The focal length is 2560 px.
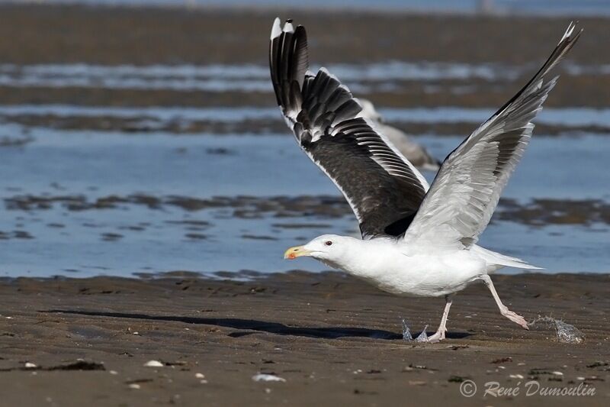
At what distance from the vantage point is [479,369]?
1510 cm

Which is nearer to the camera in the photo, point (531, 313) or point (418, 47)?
point (531, 313)

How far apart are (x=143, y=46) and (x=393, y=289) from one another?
180 ft

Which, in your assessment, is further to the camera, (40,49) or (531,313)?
(40,49)

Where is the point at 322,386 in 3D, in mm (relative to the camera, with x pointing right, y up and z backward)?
(96, -977, -13742)

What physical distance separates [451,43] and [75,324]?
59949 mm

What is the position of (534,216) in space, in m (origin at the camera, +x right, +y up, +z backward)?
(2.61, -0.15, -29.08)

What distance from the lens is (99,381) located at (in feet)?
44.5

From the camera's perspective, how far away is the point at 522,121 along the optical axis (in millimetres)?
17234

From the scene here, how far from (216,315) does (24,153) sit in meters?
18.0

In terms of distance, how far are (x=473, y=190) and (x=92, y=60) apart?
48236 millimetres

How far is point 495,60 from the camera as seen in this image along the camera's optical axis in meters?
68.7

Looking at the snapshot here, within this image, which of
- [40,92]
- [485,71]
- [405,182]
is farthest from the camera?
[485,71]

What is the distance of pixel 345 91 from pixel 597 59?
152 ft

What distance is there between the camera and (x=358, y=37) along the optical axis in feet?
259

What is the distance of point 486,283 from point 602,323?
1475mm

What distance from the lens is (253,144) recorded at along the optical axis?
4012 cm

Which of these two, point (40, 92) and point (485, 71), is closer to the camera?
point (40, 92)

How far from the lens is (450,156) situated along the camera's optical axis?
16.6 metres

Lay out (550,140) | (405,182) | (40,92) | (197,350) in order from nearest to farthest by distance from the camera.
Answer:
(197,350)
(405,182)
(550,140)
(40,92)

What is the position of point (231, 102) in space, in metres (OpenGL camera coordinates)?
(-1.45, 1.98, -50.53)

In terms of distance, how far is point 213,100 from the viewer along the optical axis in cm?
5112

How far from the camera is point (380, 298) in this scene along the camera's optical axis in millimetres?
21406
